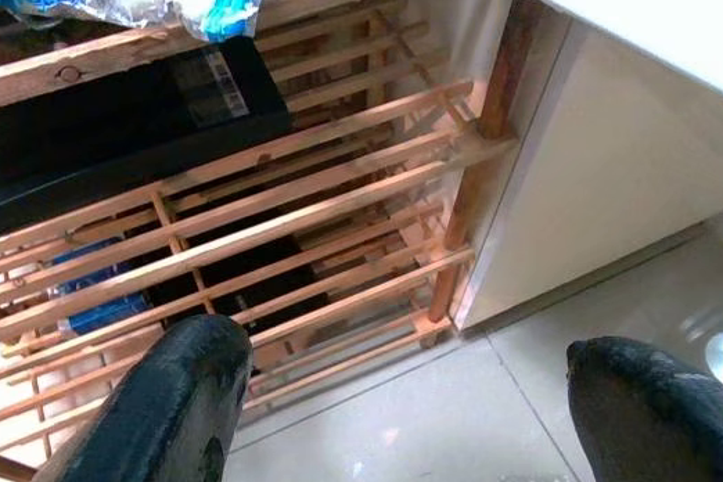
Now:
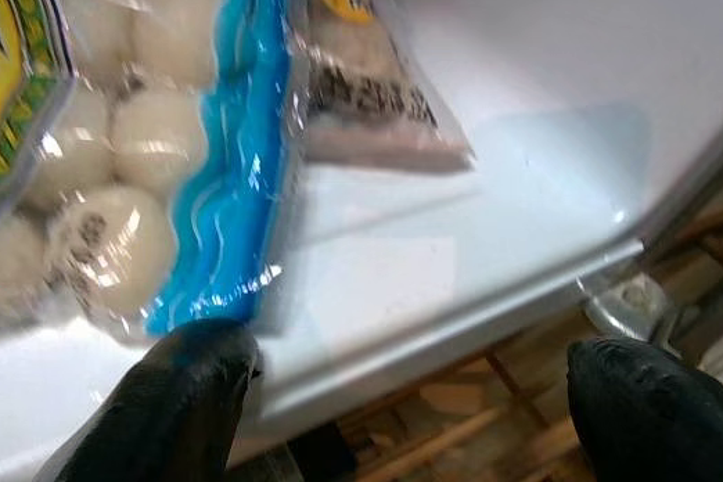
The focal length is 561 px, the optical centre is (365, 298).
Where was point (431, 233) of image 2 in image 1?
out of view
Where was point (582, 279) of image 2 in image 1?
out of view
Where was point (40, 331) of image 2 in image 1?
out of view
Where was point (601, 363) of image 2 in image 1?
on the gripper
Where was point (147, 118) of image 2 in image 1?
out of view
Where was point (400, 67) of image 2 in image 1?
out of view
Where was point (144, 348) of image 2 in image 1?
out of view
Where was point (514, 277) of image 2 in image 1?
out of view
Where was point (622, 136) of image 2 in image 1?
out of view
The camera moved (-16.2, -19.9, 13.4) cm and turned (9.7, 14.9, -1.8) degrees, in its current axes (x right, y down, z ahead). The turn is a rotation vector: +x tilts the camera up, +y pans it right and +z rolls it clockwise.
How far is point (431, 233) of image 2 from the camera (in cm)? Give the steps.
In image 1: out of view, so can't triangulate
Depth ≈ 15.2 cm
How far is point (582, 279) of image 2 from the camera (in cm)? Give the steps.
In image 1: out of view, so can't triangulate
Depth ≈ 16.2 cm
